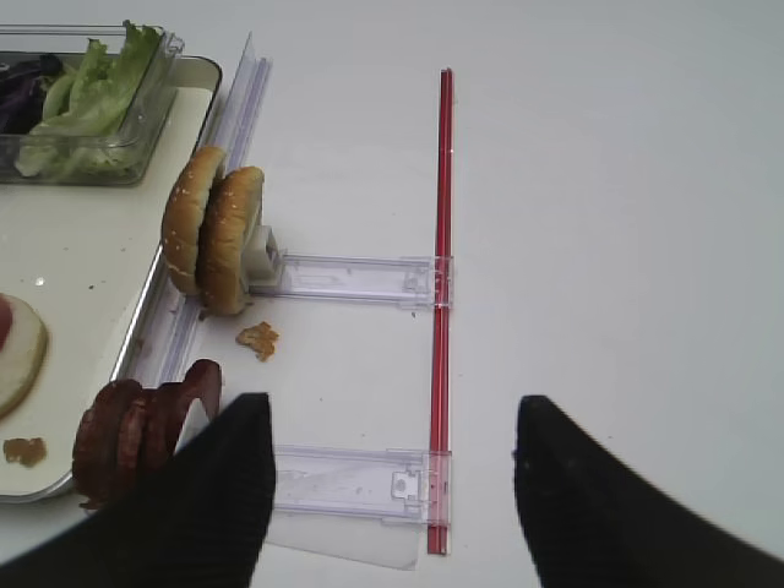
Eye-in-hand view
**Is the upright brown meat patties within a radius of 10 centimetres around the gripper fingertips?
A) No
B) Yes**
A) No

